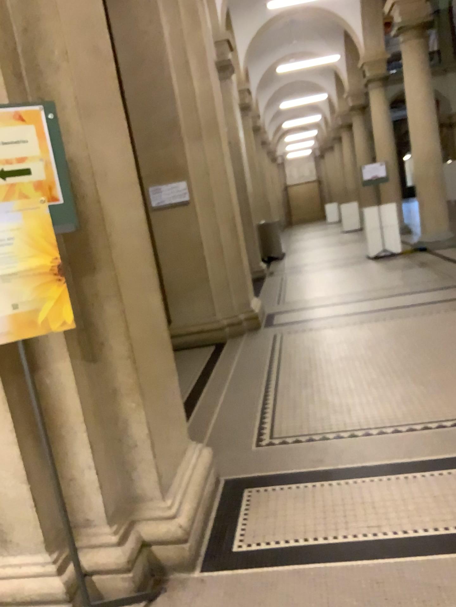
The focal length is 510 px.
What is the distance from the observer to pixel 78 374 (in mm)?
1917

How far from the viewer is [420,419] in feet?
9.84

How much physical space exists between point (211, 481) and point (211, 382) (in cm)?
176

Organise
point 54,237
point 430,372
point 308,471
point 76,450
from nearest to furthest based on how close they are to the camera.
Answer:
point 54,237
point 76,450
point 308,471
point 430,372

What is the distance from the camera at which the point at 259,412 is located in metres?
3.53

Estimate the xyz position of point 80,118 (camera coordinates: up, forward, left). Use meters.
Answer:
(0.68, 1.90, 0.55)

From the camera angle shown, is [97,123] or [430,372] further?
[430,372]

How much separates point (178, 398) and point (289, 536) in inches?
33.8

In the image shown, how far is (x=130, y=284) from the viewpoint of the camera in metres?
2.12

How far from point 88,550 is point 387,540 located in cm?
117

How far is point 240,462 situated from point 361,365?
1635mm

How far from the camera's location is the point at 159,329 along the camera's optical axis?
2377 millimetres

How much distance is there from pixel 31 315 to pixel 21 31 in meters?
1.04

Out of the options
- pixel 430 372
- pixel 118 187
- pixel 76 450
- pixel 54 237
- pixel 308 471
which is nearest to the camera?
pixel 54 237

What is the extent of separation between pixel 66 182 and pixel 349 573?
1712 millimetres

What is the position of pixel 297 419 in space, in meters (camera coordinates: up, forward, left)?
(-0.76, 3.30, -0.44)

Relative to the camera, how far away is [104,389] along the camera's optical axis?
2066 millimetres

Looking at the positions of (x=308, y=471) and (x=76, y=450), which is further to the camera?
(x=308, y=471)

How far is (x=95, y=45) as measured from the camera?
207 centimetres

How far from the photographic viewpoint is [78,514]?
200 cm

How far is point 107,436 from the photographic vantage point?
6.81ft

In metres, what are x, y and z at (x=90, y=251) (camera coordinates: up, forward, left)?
(0.19, 1.95, 0.53)

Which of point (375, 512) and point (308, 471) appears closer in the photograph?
point (375, 512)
